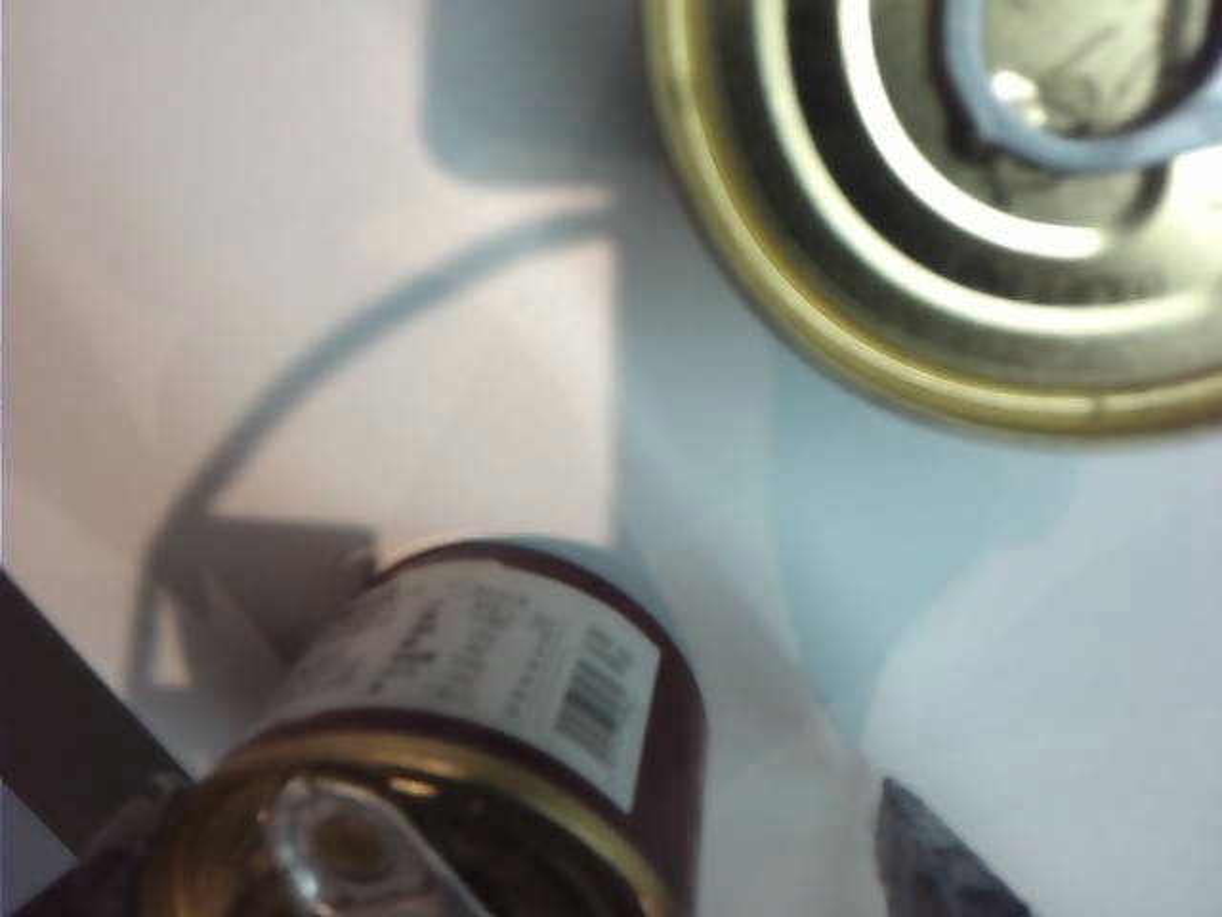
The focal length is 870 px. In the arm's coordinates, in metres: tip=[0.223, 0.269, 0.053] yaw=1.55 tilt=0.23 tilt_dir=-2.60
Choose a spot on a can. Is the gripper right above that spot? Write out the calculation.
Can: at (482, 744)
Going straight down, the gripper lands at: (575, 687)
Offset right in the picture ≈ -0.001 m
Offset up in the picture ≈ 0.017 m, after correcting for the viewing angle (in raw pixels, the point is below the landing spot)
Picture right, in the arm's axes = (cos(yaw), sin(yaw)) = (cos(1.55), sin(1.55)) = (0.021, 1.000)
Picture up, in the arm's axes = (-sin(yaw), cos(yaw)) = (-1.000, 0.021)
Move = offset right × picture right + offset up × picture up = -0.001 × (0.021, 1.000) + 0.017 × (-1.000, 0.021) = (-0.017, -0.001) m
Target = tip + move = (0.223, 0.269) + (-0.017, -0.001) = (0.206, 0.268) m
Distance to move = √((-0.017)² + (-0.001)²) = 0.017 m
Lined up (within 0.02 m)? 0.017 < 0.02, so yes
